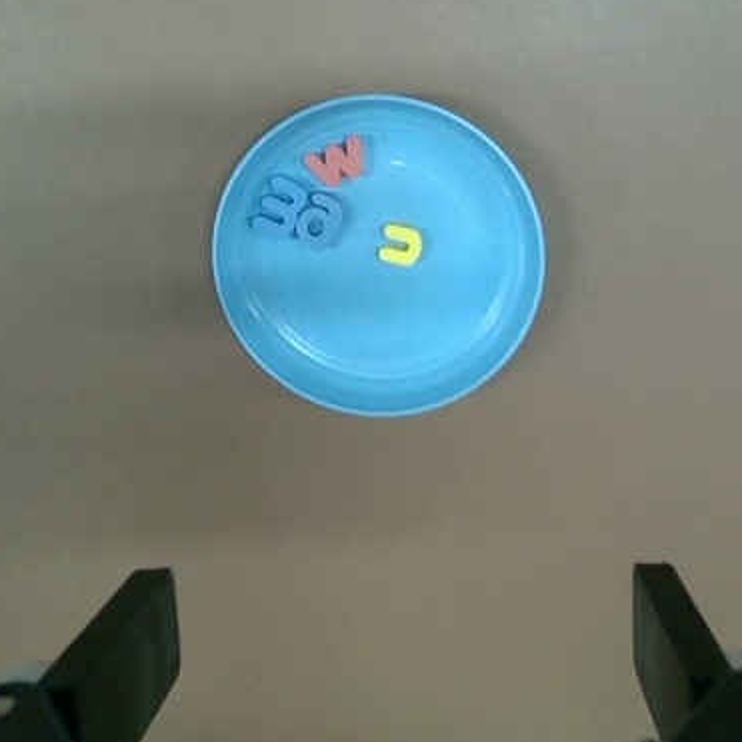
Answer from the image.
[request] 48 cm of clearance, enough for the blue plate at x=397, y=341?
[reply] yes
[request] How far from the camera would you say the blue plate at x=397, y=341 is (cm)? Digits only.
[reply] 49.6
